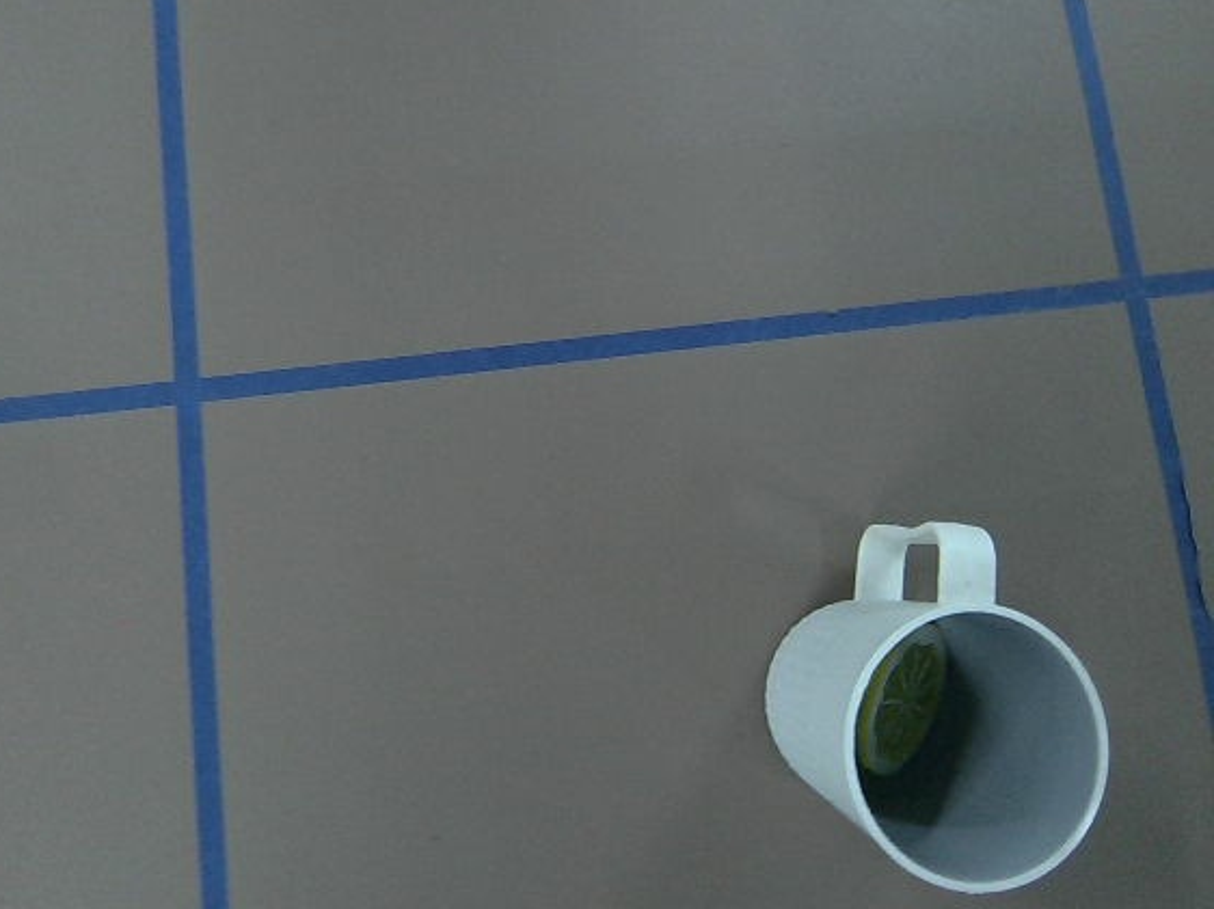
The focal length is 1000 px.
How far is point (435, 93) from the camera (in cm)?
43.2
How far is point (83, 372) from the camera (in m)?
0.407
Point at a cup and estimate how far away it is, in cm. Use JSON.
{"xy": [994, 799], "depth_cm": 35.0}
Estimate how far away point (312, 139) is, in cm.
42.6
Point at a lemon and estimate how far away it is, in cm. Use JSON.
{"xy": [899, 704], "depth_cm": 38.2}
